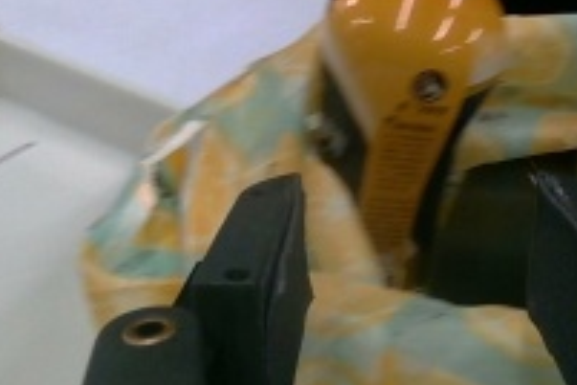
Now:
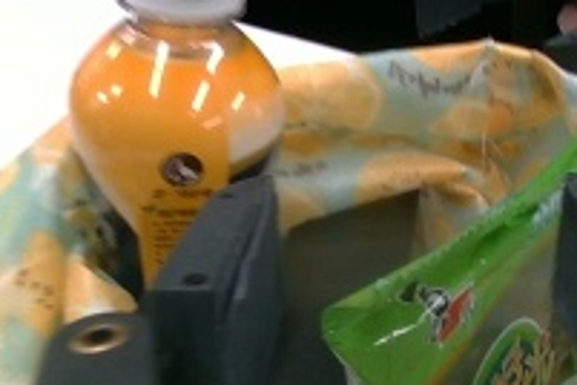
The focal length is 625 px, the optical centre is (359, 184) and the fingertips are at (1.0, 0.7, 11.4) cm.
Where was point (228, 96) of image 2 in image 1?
[468, 28]
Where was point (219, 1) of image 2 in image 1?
out of view
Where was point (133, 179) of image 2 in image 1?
[382, 92]
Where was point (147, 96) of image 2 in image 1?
[398, 21]
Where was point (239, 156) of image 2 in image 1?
[476, 81]
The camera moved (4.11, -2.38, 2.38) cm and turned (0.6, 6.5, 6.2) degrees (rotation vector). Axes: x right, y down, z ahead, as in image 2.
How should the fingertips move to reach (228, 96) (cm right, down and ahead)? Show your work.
In image 1: (468, 28)
Lens distortion: small
Without the rotation = (468, 28) rotated by (-0.6, -6.5, -6.2) degrees = (379, 30)
Disparity in x = 379 - 228 = 151 px
Pixels from centre = 379 - 359 = 20 px
Depth = (focal length * move right - pixels from centre * move ahead) / disparity = (625 * 4.11 - 20 * 2.38) / 151 = (2568.75 - 47.6) / 151 = 2521.15 / 151 = 16.7 cm
Right of the camera = (x - centre x) * depth / focal length = (228 - 359) * 16.7 / 625 = -3.5 cm
Down from the camera = (y - centre y) * depth / focal length = (96 - 184) * 16.7 / 625 = -2.4 cm
Offset = (right, down, depth) - fingertips = (-3.5, -2.4, 16.7) - (1.0, 0.7, 11.4) = (-4.5, -3.1, 5.3) cm
If I closed now, would that point be between the fingertips? no
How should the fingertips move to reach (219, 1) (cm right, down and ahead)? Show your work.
In image 1: out of view, so can't triangulate
Depth by eye: about 15.4 cm
Right of the camera = (x - centre x) * depth / focal length = (219 - 359) * 15.4 / 625 = -3.4 cm
Down from the camera = (y - centre y) * depth / focal length = (1 - 184) * 15.4 / 625 = -4.5 cm
Offset = (right, down, depth) - fingertips = (-3.4, -4.5, 15.4) - (1.0, 0.7, 11.4) = (-4.4, -5.2, 4.0) cm
If I closed now, would that point be between the fingertips? no
